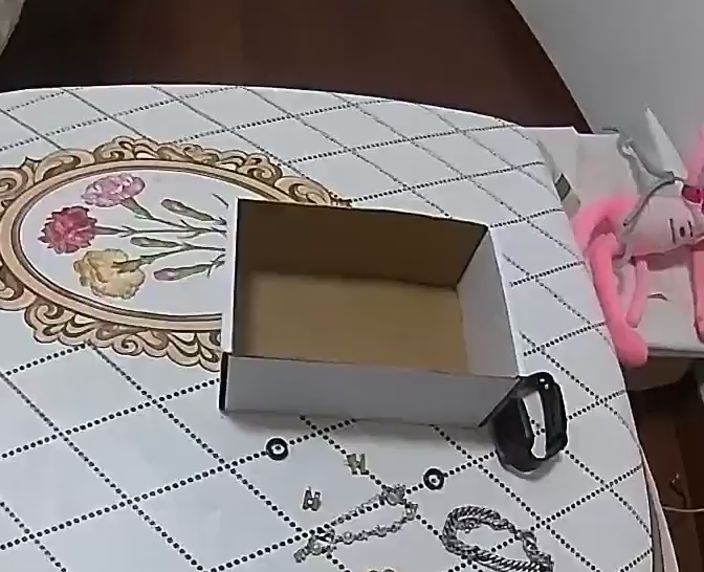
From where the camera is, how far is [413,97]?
1.412 meters

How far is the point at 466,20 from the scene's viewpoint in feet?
5.651

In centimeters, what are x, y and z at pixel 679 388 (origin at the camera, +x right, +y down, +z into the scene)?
(58.5, 14.0, 102.5)

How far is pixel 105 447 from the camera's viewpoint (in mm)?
361

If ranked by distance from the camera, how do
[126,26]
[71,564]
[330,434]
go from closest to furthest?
[71,564]
[330,434]
[126,26]

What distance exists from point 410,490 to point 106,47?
1.304m

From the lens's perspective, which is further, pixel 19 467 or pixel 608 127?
pixel 608 127

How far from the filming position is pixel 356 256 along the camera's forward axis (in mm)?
461

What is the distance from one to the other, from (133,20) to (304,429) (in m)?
1.358

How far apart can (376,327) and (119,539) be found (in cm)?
22.6

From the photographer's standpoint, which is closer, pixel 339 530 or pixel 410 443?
pixel 339 530

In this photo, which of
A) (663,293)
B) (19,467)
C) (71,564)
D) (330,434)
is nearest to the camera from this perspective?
(71,564)

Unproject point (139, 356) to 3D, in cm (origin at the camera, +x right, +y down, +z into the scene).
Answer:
(-13.9, 4.5, 40.4)

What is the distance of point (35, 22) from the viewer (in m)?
1.376

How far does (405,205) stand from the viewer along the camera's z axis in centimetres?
53.9

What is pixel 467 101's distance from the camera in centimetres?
145.5

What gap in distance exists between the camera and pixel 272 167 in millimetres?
535

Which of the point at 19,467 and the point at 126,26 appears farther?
the point at 126,26

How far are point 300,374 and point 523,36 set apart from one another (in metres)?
1.563

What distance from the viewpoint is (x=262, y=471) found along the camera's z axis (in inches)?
14.78

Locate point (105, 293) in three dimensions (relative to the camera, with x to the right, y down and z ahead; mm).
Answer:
(-171, 2, 428)

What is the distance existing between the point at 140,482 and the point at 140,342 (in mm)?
100

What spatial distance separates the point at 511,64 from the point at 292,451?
1496mm
